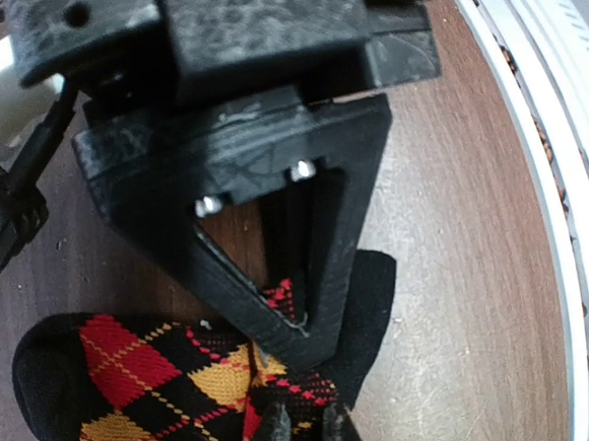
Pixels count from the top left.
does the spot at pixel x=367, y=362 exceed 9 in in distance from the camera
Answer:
No
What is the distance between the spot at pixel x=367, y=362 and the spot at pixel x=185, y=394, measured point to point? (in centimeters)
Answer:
It's about 7 cm.
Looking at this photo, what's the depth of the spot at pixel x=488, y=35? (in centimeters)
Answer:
About 16 cm from the camera.
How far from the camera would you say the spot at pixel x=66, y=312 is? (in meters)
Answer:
It's 0.12 m away.
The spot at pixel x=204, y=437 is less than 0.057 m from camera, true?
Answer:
No
